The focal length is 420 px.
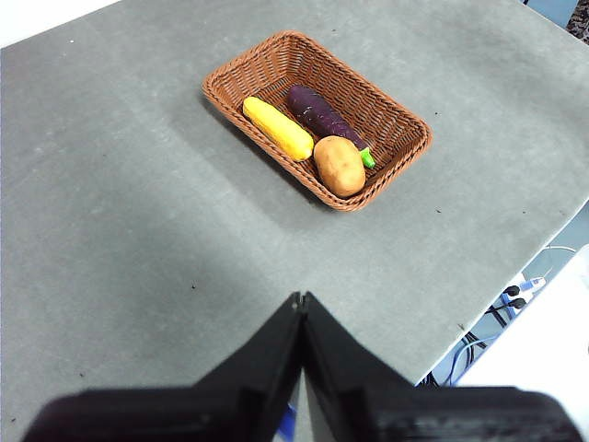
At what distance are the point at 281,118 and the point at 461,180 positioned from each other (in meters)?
0.281

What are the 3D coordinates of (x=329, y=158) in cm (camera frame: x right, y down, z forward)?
(3.8, -8.4, 55.9)

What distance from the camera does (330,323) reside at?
10.6 centimetres

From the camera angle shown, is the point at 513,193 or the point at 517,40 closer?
the point at 513,193

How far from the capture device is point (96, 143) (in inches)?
23.67

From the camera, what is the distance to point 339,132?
1.975 feet

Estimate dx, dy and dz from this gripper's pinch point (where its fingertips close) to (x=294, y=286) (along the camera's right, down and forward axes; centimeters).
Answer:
(-0.8, 5.4, 38.5)

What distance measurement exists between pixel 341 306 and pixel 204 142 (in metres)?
0.311

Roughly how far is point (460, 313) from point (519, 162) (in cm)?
27.8

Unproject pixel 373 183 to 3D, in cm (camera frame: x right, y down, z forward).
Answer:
(9.4, -4.9, 54.4)

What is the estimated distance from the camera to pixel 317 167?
592 millimetres

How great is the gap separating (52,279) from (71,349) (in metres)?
0.091

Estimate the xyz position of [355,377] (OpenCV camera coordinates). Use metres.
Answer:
(0.010, 0.030, 0.081)

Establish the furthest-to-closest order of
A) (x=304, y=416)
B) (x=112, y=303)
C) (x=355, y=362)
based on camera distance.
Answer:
(x=112, y=303)
(x=304, y=416)
(x=355, y=362)

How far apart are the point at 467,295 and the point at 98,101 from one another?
0.596 m

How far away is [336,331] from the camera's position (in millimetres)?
102

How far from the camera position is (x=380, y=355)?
48.6 cm

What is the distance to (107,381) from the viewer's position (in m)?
0.450

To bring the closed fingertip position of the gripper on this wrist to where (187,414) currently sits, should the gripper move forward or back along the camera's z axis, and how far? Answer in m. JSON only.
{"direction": "back", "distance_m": 0.080}

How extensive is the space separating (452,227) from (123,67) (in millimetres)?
565

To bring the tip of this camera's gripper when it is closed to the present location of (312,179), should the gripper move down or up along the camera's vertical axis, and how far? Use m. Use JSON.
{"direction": "up", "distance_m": 0.081}

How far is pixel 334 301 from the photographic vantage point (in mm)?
514

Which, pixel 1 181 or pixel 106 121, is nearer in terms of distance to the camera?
pixel 1 181

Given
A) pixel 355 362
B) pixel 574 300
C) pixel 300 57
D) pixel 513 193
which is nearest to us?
pixel 355 362

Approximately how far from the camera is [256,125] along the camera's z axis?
2.005 feet

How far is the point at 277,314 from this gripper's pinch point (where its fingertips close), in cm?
2.1

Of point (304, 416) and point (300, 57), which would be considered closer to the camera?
point (304, 416)
